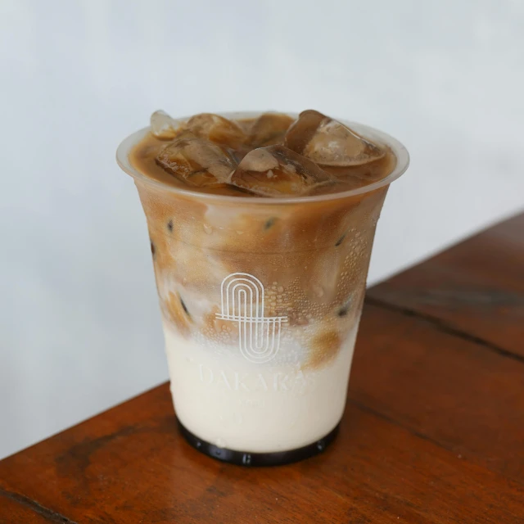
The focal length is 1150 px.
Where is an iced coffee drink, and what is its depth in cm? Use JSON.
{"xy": [259, 270], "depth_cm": 36.8}
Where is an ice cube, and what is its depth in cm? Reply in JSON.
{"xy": [278, 173], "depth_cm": 36.1}
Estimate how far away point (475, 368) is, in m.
0.48
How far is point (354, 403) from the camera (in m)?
0.45
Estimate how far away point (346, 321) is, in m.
0.40
